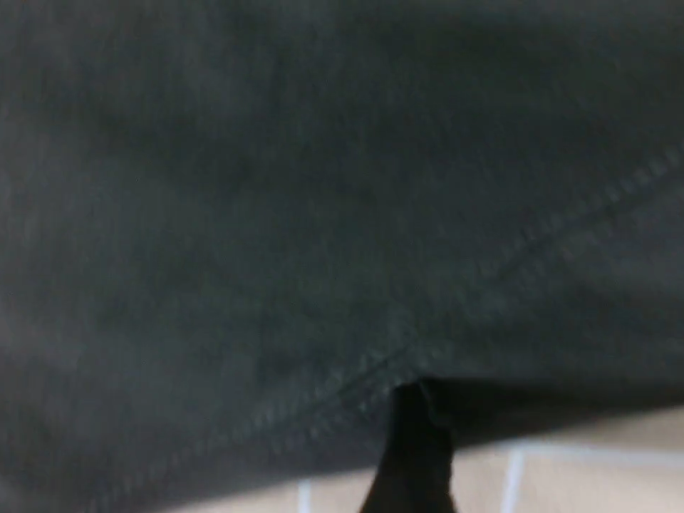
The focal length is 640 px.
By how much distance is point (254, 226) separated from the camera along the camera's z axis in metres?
0.132

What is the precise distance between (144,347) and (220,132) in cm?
5.0

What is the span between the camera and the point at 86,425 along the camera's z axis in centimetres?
14.6

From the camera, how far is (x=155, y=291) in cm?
13.7

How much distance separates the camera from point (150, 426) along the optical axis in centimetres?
14.5

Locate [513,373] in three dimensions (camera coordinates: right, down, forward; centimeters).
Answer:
(3.6, 2.4, 13.4)

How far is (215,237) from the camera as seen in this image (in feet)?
0.435

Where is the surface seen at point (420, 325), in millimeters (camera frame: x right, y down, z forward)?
(16, 14, 135)

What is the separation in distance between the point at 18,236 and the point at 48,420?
43 millimetres

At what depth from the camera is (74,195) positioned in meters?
0.131

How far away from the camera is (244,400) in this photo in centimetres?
14.1

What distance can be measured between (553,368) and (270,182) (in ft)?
0.227

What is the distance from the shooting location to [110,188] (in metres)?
0.130

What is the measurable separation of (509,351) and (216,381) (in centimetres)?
6.3

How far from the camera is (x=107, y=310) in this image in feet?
0.453

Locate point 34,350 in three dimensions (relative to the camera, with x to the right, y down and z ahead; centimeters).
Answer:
(-6.7, 2.0, 14.0)
